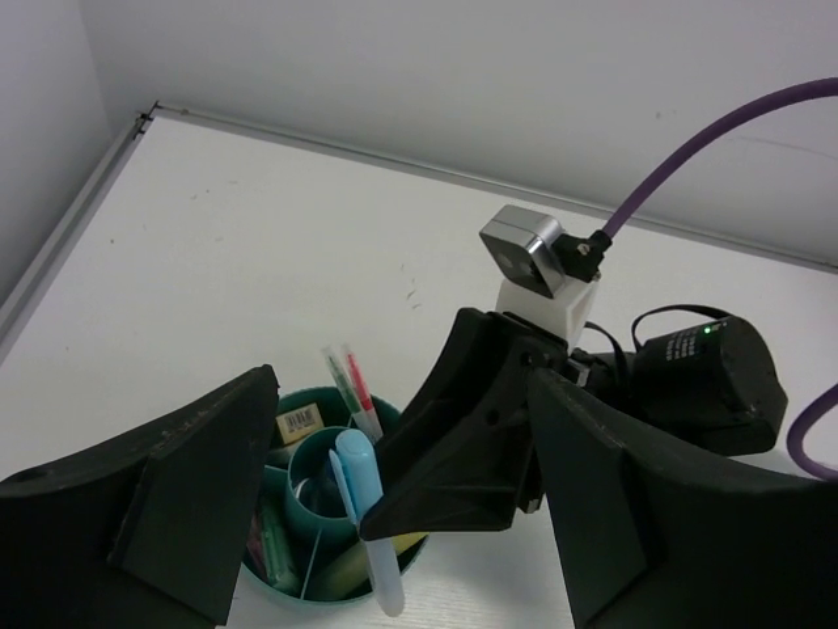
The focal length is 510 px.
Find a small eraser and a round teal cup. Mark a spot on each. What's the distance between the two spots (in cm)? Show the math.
Small eraser: at (295, 425), depth ≈ 38.4 cm
Round teal cup: at (318, 540), depth ≈ 33.4 cm
Gap in the image plane ≈ 7.1 cm
Depth gap = 38.4 - 33.4 = 5.0 cm
Total distance = √(gap in the image plane² + depth gap²) = √(7.1² + 5.0²) = 8.7 cm
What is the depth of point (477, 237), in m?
0.68
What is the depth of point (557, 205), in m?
0.77
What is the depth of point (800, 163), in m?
0.78
